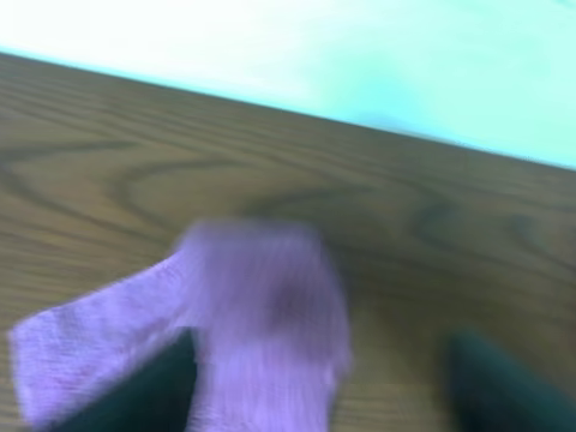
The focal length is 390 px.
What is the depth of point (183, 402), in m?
0.089
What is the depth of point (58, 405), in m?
0.232
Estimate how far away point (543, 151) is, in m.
0.387
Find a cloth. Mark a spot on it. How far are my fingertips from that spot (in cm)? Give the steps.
Where the fingertips would meet: at (316, 357), depth ~ 9.5 cm
Cloth: at (244, 283), depth ~ 27.4 cm
Ahead = object depth - fingertip depth = 27.4 - 9.5 = 17.9 cm
Right of the fingertips ~ -5.1 cm
Down from the fingertips ~ 1.4 cm
Straight-line distance = sqrt(ahead**2 + right**2 + down**2) = sqrt(17.9**2 + (-5.1)**2 + 1.4**2) = 18.7 cm
